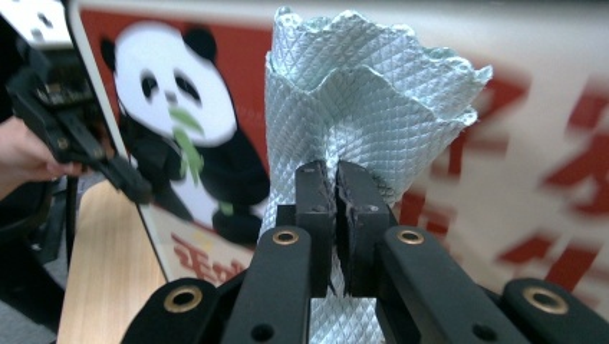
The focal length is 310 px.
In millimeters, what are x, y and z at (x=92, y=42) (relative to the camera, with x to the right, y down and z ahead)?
(-123, -77, 181)

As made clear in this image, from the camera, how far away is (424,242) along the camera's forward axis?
6.8 cm

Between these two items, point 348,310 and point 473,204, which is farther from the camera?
point 473,204

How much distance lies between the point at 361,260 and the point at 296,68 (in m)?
0.053

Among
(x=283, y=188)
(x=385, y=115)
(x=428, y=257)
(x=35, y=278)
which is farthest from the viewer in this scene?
(x=35, y=278)

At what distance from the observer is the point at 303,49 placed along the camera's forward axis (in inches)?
3.20

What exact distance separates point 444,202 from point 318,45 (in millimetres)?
80

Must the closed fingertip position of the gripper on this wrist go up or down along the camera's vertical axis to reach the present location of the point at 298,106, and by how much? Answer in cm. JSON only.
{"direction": "up", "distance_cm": 2.7}

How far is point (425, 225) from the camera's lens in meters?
0.131

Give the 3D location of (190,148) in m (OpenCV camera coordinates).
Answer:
(-0.067, -0.015, 0.185)

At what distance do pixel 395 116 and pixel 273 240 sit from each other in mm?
46

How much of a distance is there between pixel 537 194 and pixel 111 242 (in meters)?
0.466

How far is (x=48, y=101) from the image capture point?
231mm

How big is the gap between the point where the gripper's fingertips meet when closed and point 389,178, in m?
0.026

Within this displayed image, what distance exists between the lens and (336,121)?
9.4cm

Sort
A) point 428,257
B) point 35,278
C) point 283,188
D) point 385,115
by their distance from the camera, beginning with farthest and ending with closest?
point 35,278
point 283,188
point 385,115
point 428,257

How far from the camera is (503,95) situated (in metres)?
0.095

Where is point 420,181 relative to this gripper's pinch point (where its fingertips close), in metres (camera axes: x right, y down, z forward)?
(0.037, -0.005, 0.010)

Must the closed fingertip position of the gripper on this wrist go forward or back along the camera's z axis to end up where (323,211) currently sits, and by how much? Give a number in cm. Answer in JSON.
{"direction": "back", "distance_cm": 3.6}

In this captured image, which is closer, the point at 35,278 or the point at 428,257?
the point at 428,257

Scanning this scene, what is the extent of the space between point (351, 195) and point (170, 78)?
129mm

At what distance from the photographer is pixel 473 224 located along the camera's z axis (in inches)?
4.75

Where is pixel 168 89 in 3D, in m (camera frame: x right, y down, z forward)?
(-0.073, -0.045, 0.168)

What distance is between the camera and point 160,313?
0.053 metres

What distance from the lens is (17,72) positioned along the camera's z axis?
0.232 metres

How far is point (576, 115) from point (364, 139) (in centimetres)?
6.1
